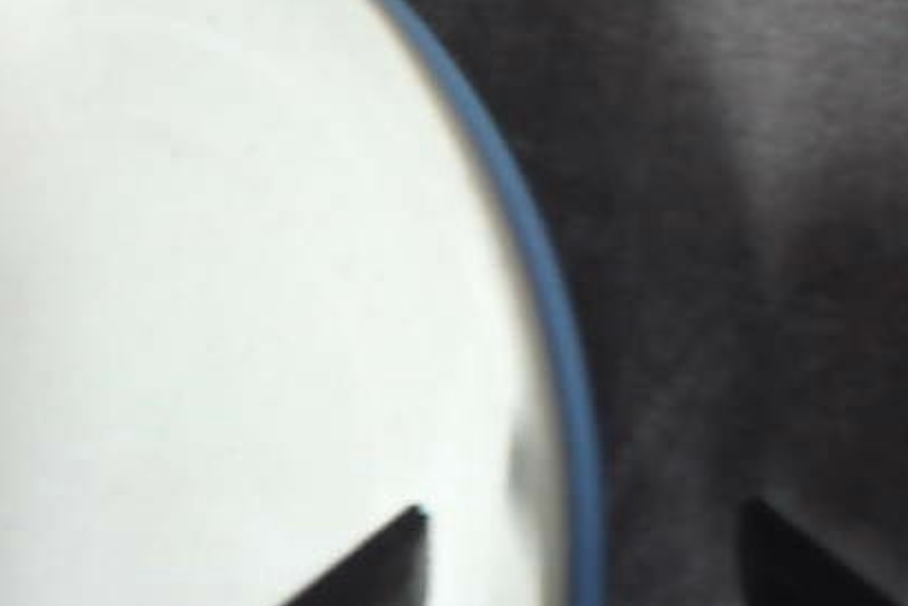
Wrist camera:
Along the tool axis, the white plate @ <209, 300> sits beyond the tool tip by 45 millimetres.
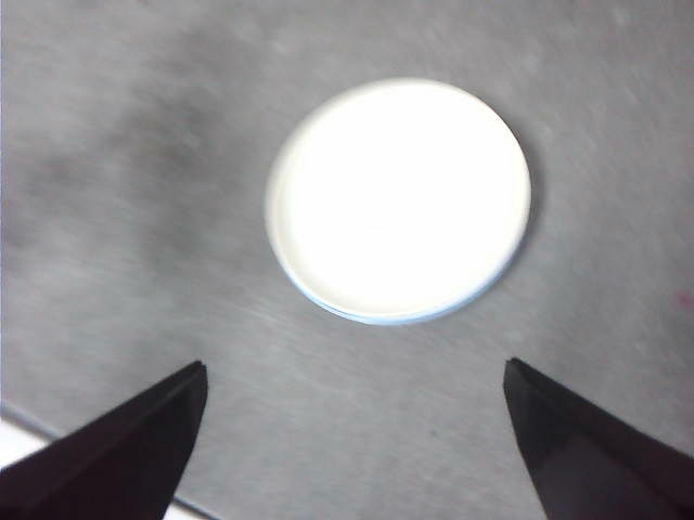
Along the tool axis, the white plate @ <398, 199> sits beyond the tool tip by 294 millimetres.
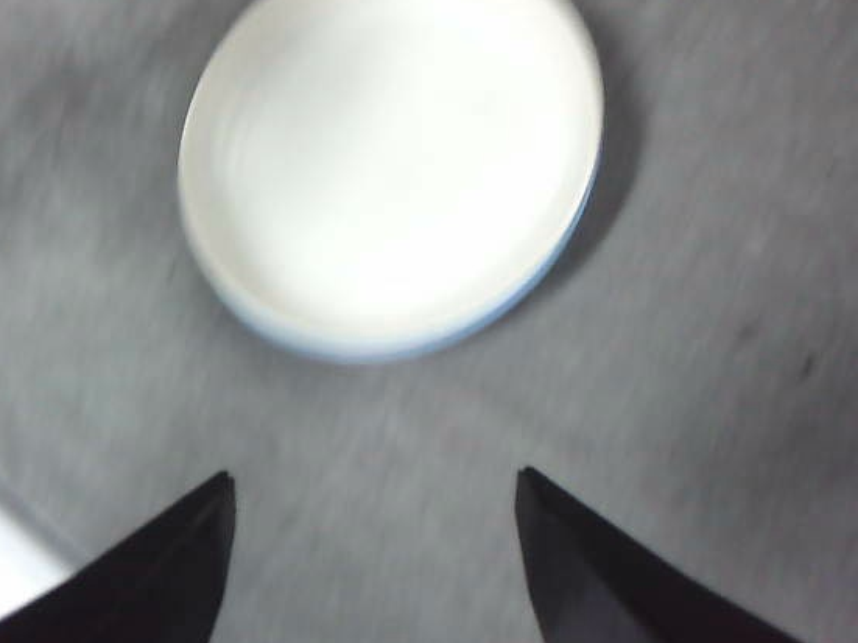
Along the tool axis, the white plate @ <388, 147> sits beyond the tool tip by 251 millimetres.
